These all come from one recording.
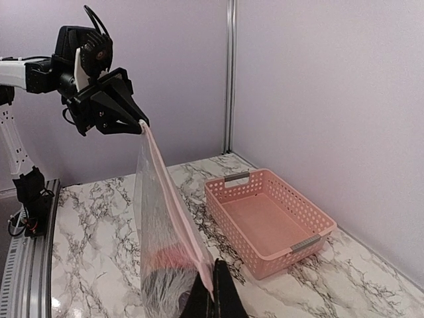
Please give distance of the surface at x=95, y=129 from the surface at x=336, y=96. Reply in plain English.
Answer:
Going straight from the surface at x=95, y=129 to the surface at x=336, y=96 covers 77.7 centimeters.
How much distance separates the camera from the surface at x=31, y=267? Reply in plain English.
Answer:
The camera is separated from the surface at x=31, y=267 by 37.7 centimeters.
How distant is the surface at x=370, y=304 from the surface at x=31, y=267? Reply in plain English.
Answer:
The Euclidean distance from the surface at x=31, y=267 to the surface at x=370, y=304 measures 74.2 centimeters.
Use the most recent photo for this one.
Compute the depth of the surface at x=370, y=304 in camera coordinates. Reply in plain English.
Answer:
In camera coordinates, the surface at x=370, y=304 has a depth of 30.9 centimeters.
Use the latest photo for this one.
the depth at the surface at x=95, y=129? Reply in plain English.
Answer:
Along the camera's viewing axis, the surface at x=95, y=129 is 75.5 centimeters out.
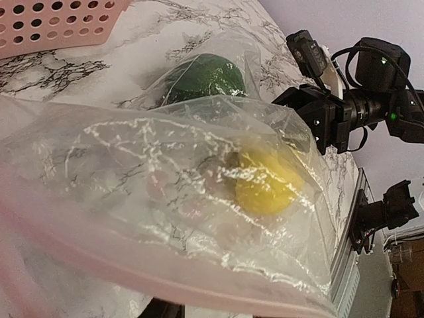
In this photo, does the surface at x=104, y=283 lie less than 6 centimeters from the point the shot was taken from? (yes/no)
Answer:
no
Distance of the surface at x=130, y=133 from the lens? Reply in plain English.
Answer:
Looking through the camera, the surface at x=130, y=133 is about 16.9 centimeters away.
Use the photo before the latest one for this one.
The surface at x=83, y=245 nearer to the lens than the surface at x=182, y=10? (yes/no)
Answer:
yes
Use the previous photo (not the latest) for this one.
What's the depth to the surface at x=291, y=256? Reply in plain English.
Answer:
The camera is separated from the surface at x=291, y=256 by 40.1 centimeters.
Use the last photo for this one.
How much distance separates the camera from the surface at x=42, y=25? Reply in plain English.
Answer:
The range from the camera to the surface at x=42, y=25 is 11.4 centimeters.
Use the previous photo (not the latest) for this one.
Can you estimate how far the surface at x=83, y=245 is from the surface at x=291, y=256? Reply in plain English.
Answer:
The distance of the surface at x=291, y=256 from the surface at x=83, y=245 is about 47.4 centimeters.
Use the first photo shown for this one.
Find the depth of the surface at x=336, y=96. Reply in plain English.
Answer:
The photo places the surface at x=336, y=96 at a depth of 50.8 centimeters.
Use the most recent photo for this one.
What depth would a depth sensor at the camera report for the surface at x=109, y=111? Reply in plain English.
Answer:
The estimated depth of the surface at x=109, y=111 from the camera is 16.5 centimeters.
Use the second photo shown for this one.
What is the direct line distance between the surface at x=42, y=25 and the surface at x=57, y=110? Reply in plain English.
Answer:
The real-world distance between the surface at x=42, y=25 and the surface at x=57, y=110 is approximately 7.2 centimeters.
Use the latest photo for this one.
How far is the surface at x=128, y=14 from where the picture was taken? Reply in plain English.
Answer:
The photo places the surface at x=128, y=14 at a depth of 22.0 centimeters.
